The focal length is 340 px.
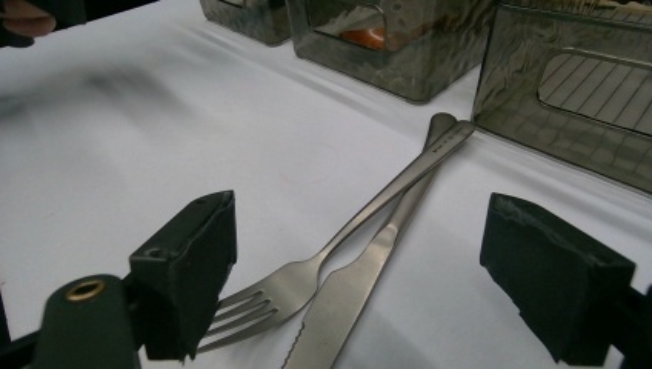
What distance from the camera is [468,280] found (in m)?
0.145

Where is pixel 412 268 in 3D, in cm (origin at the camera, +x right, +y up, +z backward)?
(4.0, -3.8, -15.3)

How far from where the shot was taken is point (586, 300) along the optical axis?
6.1cm

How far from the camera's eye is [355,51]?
257mm

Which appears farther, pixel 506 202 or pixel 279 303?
pixel 279 303

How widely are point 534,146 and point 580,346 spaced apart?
15.8cm

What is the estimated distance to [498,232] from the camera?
0.281 ft

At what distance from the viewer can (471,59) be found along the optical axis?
257 mm

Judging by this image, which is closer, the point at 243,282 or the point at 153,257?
the point at 153,257

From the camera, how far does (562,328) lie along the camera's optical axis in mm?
66

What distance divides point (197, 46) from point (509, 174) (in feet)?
1.112

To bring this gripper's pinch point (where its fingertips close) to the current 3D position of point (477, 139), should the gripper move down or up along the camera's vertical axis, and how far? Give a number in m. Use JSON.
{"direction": "up", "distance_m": 0.035}

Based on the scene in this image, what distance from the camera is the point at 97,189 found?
0.718 ft

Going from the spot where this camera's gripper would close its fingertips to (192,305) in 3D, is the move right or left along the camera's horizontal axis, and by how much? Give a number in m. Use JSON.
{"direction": "left", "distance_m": 0.038}

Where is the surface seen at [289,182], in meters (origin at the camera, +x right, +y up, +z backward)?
(-0.022, 0.001, -0.202)

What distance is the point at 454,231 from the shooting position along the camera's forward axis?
0.164 m

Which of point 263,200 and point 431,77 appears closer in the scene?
point 263,200

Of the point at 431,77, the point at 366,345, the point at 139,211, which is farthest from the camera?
the point at 431,77

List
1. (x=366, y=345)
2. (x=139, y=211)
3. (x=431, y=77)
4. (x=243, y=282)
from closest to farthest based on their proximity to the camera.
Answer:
(x=366, y=345)
(x=243, y=282)
(x=139, y=211)
(x=431, y=77)

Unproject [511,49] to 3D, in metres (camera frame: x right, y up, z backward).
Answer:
(0.098, 0.071, -0.175)

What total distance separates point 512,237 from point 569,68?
9.63 inches

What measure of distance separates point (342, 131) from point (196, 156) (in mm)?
103

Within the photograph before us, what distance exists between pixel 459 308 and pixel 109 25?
548 mm

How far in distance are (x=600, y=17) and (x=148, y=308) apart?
198mm

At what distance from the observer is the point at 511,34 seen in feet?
0.560

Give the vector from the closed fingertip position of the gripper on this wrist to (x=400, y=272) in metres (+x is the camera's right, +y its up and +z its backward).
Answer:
(0.025, -0.034, -0.040)

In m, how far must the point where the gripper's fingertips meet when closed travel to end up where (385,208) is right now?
0.071
